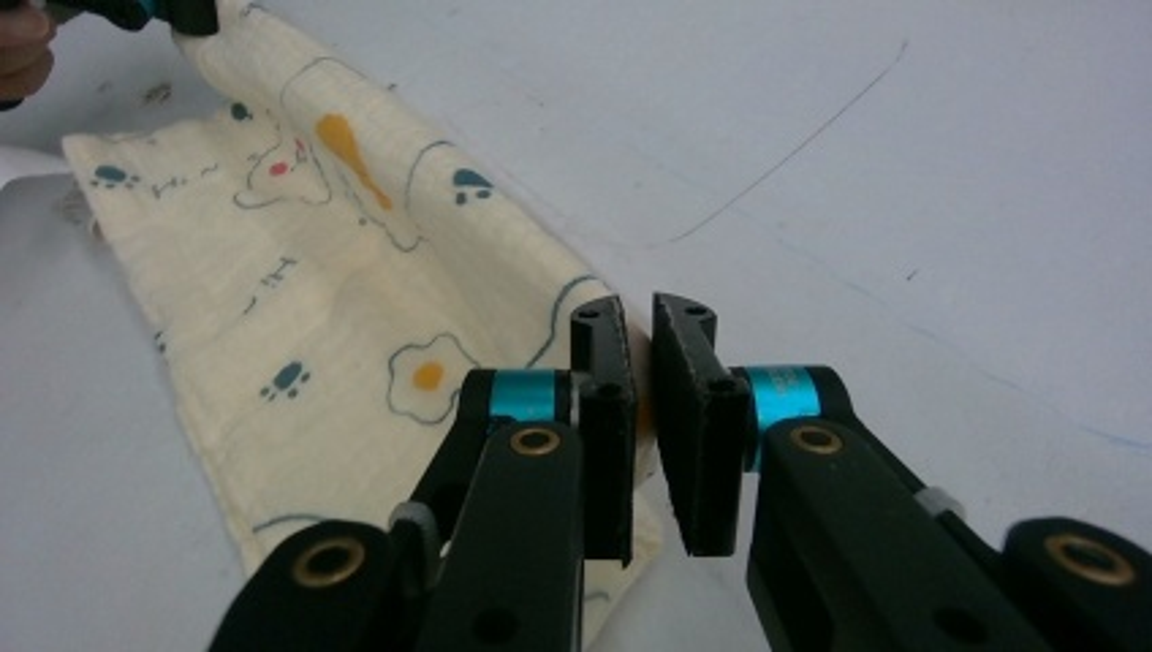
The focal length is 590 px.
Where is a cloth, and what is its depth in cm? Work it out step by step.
Location: (346, 275)
Edge pixels: (171, 380), (444, 139)
Size in the image = √((444 − 171)² + (380 − 139)²) = 364 px
Actual size ≈ 12.2 cm
Distance = focal length × actual size ÷ size in the image = 590 × 12.2 ÷ 364 = 19.8 cm
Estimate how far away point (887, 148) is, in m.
0.184
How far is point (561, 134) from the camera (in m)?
0.223
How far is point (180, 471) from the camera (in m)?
0.180
